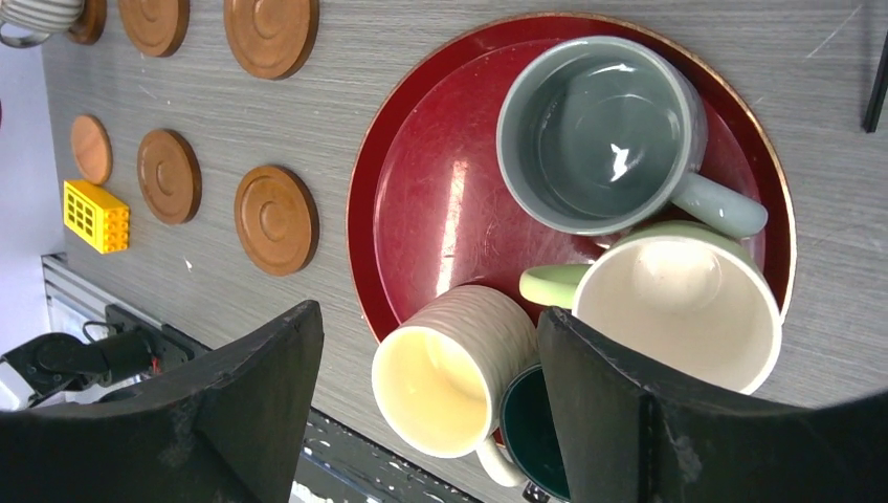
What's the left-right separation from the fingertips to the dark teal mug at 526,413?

58 millimeters to the right

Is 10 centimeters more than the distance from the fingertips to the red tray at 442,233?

No

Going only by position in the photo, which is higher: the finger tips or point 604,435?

The finger tips

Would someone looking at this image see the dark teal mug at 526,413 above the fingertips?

No

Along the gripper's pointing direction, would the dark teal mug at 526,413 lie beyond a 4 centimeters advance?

No

